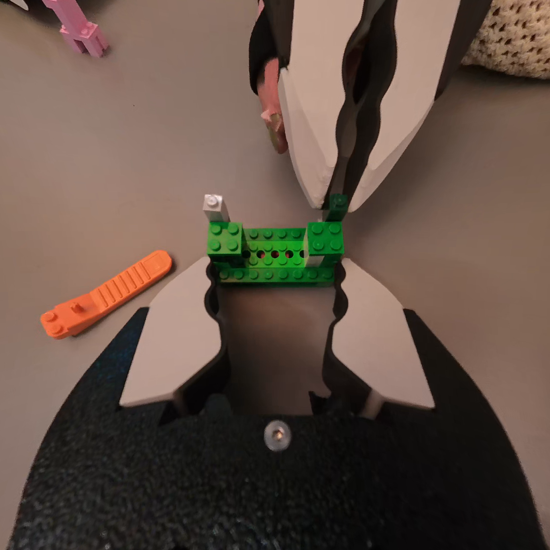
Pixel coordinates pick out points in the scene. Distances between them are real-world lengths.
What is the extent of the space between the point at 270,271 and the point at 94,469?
9.5cm

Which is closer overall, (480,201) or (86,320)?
(86,320)

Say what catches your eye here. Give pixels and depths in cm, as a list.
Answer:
- green lego build (273, 253): 13.2 cm
- light grey pillar (214, 208): 10.1 cm
- small dark green brick (338, 204): 10.0 cm
- orange brick separator (110, 294): 13.3 cm

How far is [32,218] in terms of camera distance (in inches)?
5.94

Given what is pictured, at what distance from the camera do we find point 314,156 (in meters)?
0.097

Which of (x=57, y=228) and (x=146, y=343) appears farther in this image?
(x=57, y=228)

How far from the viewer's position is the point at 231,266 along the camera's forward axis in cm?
12.4

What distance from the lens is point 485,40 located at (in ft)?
0.522

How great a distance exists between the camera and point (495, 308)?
13.9cm

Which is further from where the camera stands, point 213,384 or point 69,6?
point 69,6

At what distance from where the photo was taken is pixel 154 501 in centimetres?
4.1

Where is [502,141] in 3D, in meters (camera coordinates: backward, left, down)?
(-0.172, -0.170, -0.100)

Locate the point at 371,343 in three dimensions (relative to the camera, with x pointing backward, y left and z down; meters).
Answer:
(-0.075, -0.032, 0.022)

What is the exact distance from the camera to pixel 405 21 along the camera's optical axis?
8.6 cm

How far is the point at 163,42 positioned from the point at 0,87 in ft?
0.427

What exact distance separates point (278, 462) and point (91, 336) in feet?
0.450

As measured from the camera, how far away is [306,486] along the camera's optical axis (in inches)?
1.67

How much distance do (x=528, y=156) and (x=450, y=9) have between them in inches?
5.67
